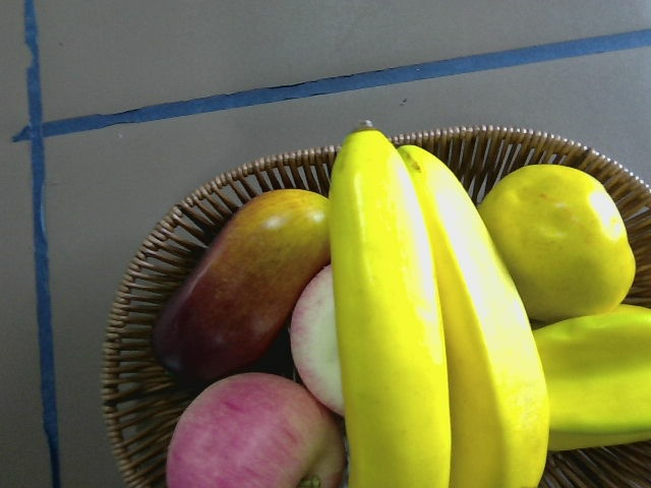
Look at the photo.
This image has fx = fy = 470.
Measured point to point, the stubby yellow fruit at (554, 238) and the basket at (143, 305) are 8.3 in apart.
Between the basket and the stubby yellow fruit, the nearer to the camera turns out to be the stubby yellow fruit.
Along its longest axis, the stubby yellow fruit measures 2.8 in.
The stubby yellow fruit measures 2.0 in across.
